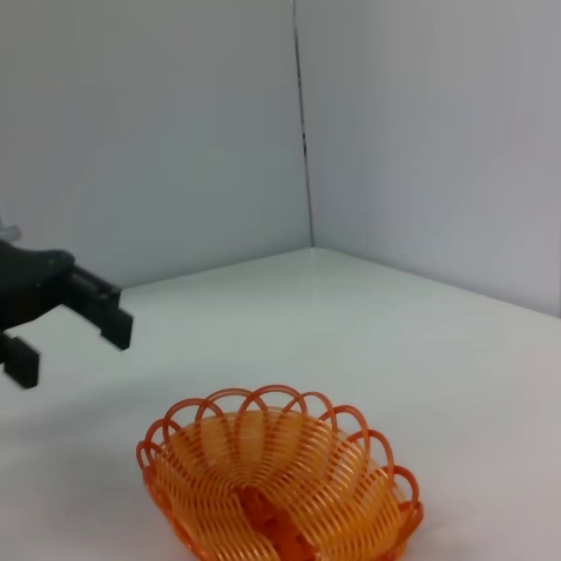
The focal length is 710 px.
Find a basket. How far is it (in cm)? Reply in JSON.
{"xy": [278, 485], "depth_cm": 38.6}
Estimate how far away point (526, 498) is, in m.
0.36
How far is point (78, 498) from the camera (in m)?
0.42
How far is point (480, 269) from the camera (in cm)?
67.3
